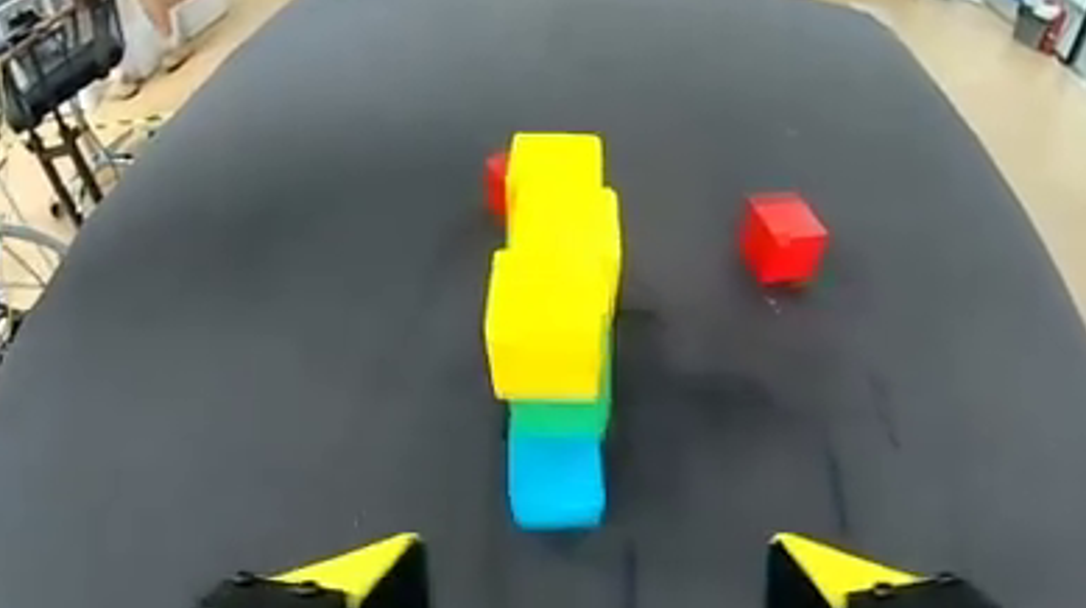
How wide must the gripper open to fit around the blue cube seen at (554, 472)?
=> about 3.0 centimetres
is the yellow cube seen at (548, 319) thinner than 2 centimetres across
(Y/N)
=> N
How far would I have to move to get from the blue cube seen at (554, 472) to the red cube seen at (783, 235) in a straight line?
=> about 15.8 centimetres
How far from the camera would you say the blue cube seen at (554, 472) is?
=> about 18.5 centimetres
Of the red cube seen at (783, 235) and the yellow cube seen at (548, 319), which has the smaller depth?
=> the yellow cube
